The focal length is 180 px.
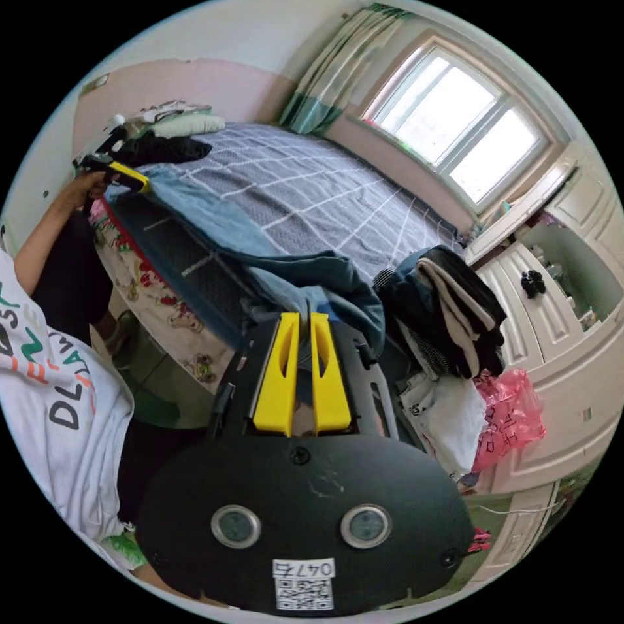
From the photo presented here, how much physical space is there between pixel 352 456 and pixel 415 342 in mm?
471

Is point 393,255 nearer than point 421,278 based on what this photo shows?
No

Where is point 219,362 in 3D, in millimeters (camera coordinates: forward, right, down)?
(296, -165, 90)

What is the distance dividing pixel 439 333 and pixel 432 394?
0.482 ft

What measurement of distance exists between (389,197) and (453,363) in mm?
1324

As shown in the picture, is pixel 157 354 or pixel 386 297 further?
pixel 157 354

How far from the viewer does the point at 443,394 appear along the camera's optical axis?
1.094 feet

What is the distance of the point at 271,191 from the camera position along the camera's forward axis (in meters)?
0.579

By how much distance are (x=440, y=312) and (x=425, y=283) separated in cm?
7.1

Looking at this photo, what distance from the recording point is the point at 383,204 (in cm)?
103.8

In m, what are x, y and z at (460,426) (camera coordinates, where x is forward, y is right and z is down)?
(0.293, 0.351, 0.268)

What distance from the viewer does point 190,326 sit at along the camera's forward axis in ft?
0.976

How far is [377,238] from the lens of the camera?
28.73 inches

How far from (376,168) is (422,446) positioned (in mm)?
2123

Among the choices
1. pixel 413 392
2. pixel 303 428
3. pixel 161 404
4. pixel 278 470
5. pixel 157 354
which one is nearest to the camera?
pixel 278 470

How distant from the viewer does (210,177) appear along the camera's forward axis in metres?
0.478

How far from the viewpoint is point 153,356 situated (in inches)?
23.25

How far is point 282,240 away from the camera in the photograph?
1.550 ft

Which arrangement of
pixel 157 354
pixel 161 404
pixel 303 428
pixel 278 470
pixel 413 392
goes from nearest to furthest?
pixel 278 470 → pixel 303 428 → pixel 413 392 → pixel 161 404 → pixel 157 354

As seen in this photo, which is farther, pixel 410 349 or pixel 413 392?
pixel 410 349

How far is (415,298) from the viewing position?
35.6cm

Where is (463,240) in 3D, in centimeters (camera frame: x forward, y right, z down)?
(138.9, 151.9, -72.9)

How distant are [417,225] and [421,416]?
1.320 meters
